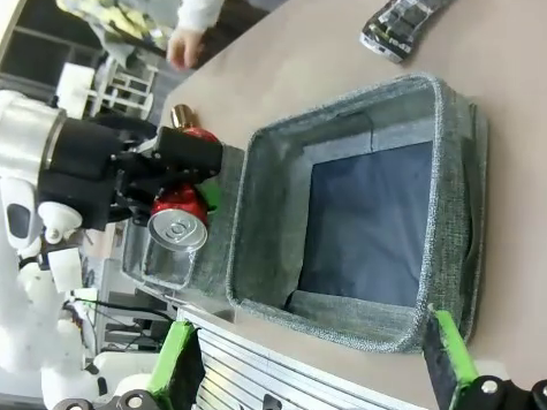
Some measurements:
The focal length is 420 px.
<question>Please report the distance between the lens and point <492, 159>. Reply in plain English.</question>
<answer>Roughly 328 millimeters.</answer>
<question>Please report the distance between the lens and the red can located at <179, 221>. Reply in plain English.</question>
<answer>Roughly 348 millimeters.</answer>
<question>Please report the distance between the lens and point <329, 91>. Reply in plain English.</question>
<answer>Roughly 555 millimeters.</answer>
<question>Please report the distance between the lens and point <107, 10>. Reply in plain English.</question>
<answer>Roughly 1354 millimeters.</answer>
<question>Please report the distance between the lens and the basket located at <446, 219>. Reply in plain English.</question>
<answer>Roughly 282 millimeters.</answer>
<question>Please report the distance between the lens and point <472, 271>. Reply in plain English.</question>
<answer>Roughly 314 millimeters.</answer>
